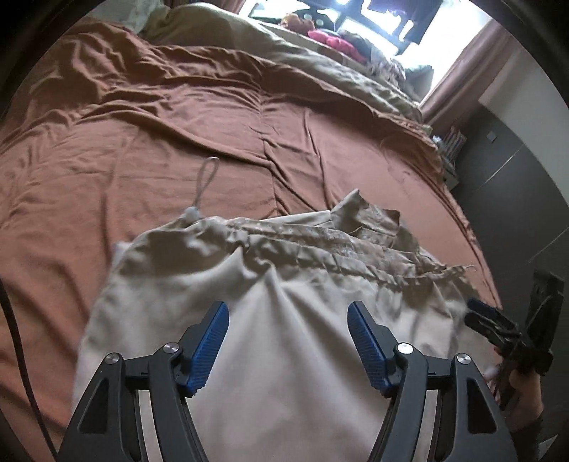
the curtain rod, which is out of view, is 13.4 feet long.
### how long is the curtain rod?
13.4 feet

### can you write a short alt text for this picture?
a wide-angle view of two gripper fingers reaching towards a pale, crumpled garment laid out on a bed.

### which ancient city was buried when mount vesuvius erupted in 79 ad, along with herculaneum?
pompeii

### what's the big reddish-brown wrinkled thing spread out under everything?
a bedcover

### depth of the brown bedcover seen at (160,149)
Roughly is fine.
Its depth is about 259 millimeters.

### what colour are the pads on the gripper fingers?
the pads on the gripper fingers are blue.

